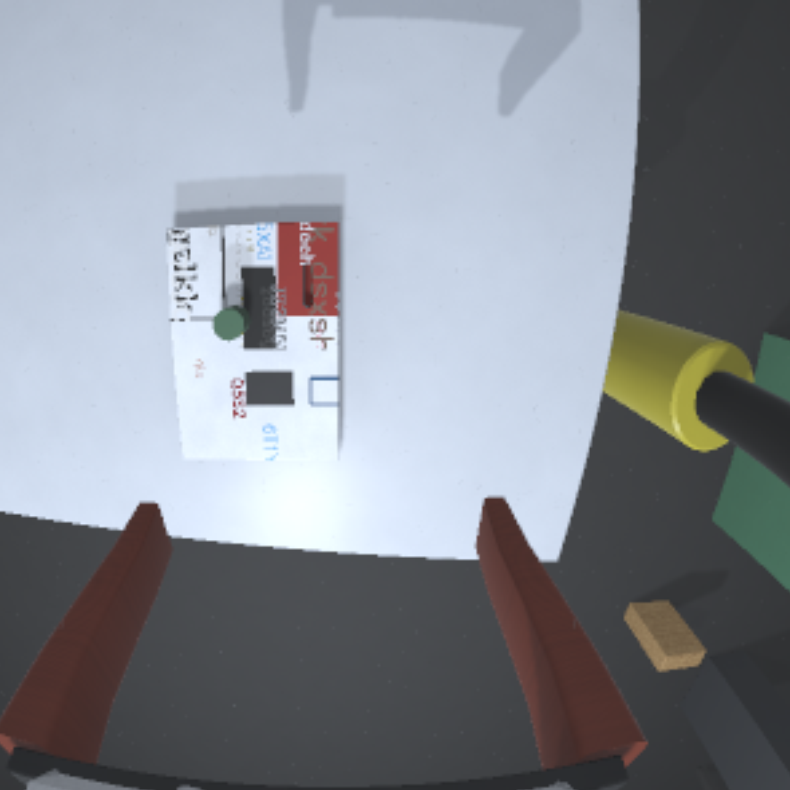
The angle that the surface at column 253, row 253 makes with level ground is 0 deg.
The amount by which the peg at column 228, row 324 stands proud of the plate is 2 cm.
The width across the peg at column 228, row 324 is 2 cm.
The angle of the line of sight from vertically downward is 16 deg.
